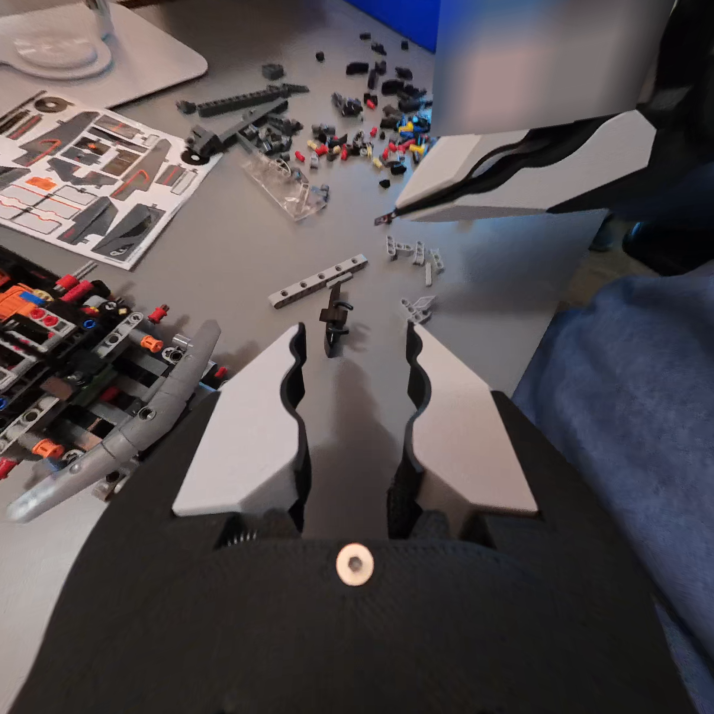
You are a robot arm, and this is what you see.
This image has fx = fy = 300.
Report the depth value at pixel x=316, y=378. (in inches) 8.0 in.
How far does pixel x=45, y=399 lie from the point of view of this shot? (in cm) 14.4 cm.
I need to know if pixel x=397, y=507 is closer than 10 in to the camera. Yep.
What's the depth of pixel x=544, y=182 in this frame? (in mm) 123 mm.
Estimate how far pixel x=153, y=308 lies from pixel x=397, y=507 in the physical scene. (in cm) 20.4 cm.
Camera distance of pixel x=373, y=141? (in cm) 32.7 cm.
